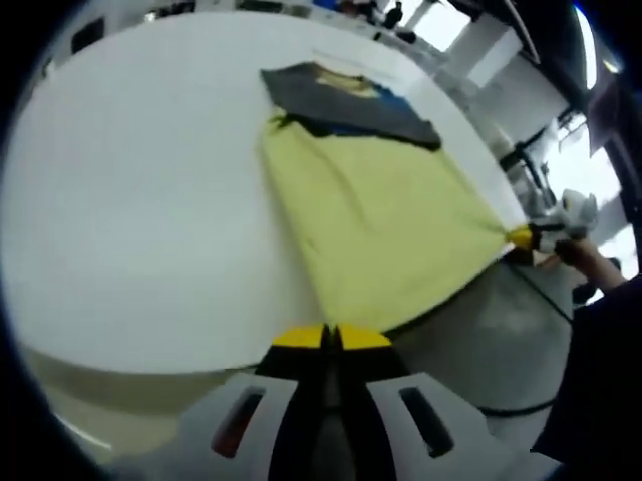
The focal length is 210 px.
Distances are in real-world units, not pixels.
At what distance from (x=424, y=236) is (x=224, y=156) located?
0.760 feet

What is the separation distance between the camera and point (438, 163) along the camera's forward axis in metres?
0.334

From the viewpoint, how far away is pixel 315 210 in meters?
0.191

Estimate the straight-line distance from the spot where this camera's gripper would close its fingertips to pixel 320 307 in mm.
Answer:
41

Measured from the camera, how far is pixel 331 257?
0.582 ft

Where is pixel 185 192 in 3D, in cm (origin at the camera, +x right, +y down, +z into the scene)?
(-12.9, -3.8, 15.7)

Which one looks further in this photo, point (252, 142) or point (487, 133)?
point (487, 133)

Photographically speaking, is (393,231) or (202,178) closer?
(202,178)

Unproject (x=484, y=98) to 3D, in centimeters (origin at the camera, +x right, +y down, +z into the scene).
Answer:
(331.3, -292.6, 292.1)

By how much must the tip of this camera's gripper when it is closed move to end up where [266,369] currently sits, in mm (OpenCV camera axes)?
(-22, 2, -56)

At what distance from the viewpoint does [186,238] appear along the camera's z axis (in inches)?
5.69

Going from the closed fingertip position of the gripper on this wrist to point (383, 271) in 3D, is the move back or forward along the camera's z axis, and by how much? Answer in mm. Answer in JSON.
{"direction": "forward", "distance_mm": 61}

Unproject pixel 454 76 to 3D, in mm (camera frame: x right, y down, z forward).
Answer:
(2159, -2726, 2401)

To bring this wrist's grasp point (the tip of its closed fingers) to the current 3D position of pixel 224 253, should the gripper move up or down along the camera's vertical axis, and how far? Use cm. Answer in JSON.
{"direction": "up", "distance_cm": 3.7}

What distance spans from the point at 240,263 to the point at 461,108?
12.032 feet

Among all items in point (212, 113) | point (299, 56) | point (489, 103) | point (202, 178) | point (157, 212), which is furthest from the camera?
point (489, 103)

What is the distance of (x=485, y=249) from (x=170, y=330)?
0.391 m

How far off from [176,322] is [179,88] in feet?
1.008

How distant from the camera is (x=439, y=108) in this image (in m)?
0.553

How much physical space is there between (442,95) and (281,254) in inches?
38.96

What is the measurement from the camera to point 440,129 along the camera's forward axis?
0.447 metres

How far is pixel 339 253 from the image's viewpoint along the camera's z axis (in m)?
0.181

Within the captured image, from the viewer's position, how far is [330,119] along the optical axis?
0.254 meters

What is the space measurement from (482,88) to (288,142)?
503.3 cm

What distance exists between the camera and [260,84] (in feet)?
0.832

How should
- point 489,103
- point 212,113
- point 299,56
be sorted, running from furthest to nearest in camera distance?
point 489,103 → point 299,56 → point 212,113
